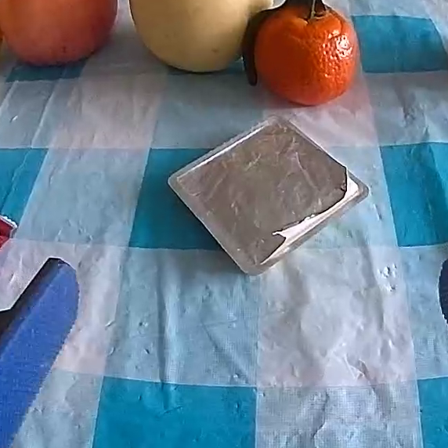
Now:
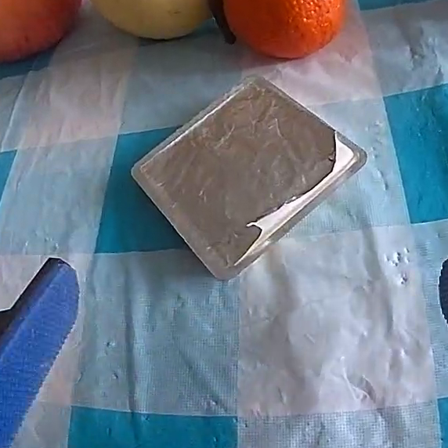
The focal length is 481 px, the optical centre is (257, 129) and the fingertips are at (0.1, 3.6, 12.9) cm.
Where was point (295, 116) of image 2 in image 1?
[313, 152]
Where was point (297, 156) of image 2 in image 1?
[314, 184]
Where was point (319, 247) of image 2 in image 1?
[326, 257]
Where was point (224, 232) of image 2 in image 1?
[252, 237]
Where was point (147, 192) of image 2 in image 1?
[183, 200]
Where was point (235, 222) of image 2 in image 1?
[262, 231]
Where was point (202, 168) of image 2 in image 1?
[233, 185]
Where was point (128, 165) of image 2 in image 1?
[163, 175]
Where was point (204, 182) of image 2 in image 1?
[235, 196]
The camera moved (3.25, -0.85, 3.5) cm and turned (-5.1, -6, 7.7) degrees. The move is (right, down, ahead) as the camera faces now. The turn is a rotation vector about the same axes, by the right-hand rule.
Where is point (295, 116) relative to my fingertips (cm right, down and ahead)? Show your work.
Match in image 1: (313, 152)
Lens distortion: small
Without the rotation = (313, 152) rotated by (5.1, 6, -7.7) degrees = (365, 98)
Parallax in x = 365 − 295 = 70 px
Pixels from centre = 365 − 257 = 108 px
Depth = (focal length × move right − pixels from centre × move ahead) ÷ parallax = (481 × 3.25 − 108 × 3.5) ÷ 70 = (1563.25 − 378) ÷ 70 = 1185.25 ÷ 70 = 16.9 cm
Right of the camera = (x − centre x) × depth ÷ focal length = (295 − 257) × 16.9 ÷ 481 = 1.3 cm
Down from the camera = (y − centre y) × depth ÷ focal length = (116 − 129) × 16.9 ÷ 481 = -0.5 cm
Offset = (right, down, depth) − fingertips = (1.3, -0.5, 16.9) − (0.1, 3.6, 12.9) = (1.2, -4.1, 4.0) cm
Between the fingers? no
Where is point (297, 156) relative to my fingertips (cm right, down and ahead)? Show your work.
Match in image 1: (314, 184)
Lens distortion: small
Without the rotation = (314, 184) rotated by (5.1, 6, -7.7) degrees = (369, 130)
Parallax in x = 369 − 297 = 72 px
Pixels from centre = 369 − 257 = 112 px
Depth = (focal length × move right − pixels from centre × move ahead) ÷ parallax = (481 × 3.25 − 112 × 3.5) ÷ 72 = (1563.25 − 392) ÷ 72 = 1171.25 ÷ 72 = 16.3 cm
Right of the camera = (x − centre x) × depth ÷ focal length = (297 − 257) × 16.3 ÷ 481 = 1.4 cm
Down from the camera = (y − centre y) × depth ÷ focal length = (156 − 129) × 16.3 ÷ 481 = 0.9 cm
Offset = (right, down, depth) − fingertips = (1.4, 0.9, 16.3) − (0.1, 3.6, 12.9) = (1.3, -2.7, 3.4) cm
Between the fingers? no
